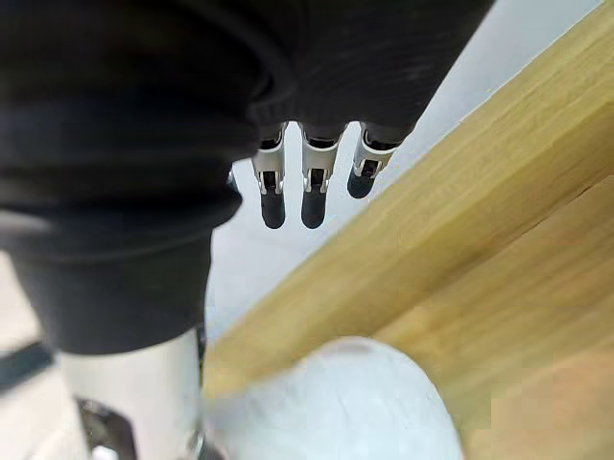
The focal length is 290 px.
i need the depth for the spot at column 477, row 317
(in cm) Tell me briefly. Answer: That's 13.9 cm.
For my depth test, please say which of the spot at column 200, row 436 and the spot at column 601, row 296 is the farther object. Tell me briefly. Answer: The spot at column 601, row 296 is deeper.
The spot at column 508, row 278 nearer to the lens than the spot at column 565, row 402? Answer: No
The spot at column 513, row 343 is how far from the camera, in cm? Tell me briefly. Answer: Roughly 12.6 cm.
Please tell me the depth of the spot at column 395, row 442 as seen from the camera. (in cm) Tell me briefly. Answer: Roughly 12.2 cm from the viewpoint.
